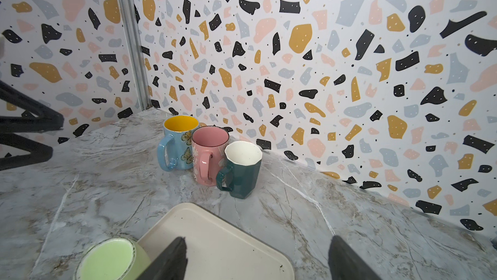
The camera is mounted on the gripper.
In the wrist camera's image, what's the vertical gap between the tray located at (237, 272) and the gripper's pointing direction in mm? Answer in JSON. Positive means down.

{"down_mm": 247}

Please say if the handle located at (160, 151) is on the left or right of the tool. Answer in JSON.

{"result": "left"}

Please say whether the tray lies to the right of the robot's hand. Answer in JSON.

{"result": false}

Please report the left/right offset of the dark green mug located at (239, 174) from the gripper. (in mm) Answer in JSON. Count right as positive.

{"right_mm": -36}

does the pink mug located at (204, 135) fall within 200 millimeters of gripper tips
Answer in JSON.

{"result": false}

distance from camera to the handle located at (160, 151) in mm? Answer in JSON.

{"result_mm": 414}

